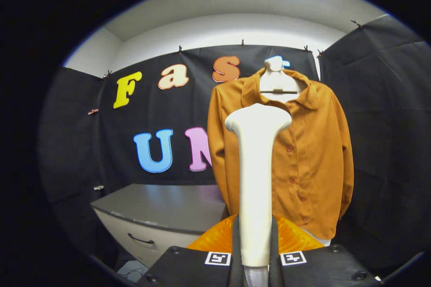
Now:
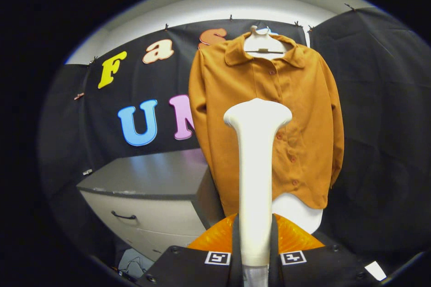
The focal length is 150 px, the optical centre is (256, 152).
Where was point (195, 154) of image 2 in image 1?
[211, 191]
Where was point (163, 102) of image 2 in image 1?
[179, 133]
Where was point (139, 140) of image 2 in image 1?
[154, 168]
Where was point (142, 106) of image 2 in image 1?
[157, 134]
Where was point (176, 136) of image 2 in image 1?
[191, 167]
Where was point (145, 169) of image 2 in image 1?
[161, 199]
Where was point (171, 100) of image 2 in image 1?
[187, 132]
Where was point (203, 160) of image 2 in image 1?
[220, 198]
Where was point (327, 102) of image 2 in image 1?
[338, 144]
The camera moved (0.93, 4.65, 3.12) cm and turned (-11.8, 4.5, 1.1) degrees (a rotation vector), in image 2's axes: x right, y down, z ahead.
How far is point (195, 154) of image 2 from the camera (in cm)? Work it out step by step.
In image 1: (211, 191)
Lens distortion: too large to triangulate
Depth by eye ≈ 48.2 cm
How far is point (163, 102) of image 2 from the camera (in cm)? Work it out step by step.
In image 1: (179, 133)
Lens distortion: too large to triangulate
Depth by eye ≈ 75.3 cm
